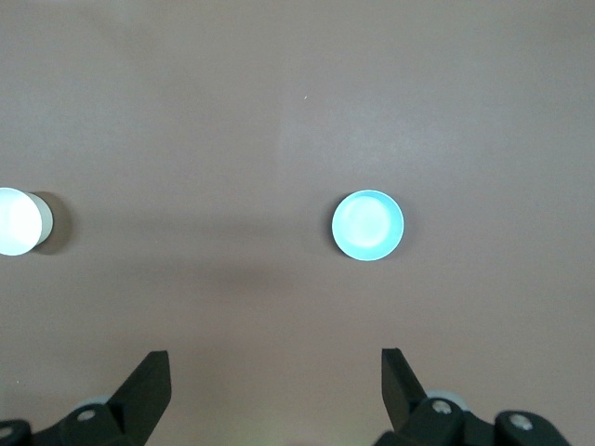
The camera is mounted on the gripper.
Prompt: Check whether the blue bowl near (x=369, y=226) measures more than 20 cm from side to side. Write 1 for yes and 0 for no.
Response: 0

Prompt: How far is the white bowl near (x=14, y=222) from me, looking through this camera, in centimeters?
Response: That's 61.1 cm.

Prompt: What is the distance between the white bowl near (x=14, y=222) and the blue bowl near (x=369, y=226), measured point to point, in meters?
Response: 0.611 m

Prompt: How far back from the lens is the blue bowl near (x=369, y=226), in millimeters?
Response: About 627 mm from the camera.

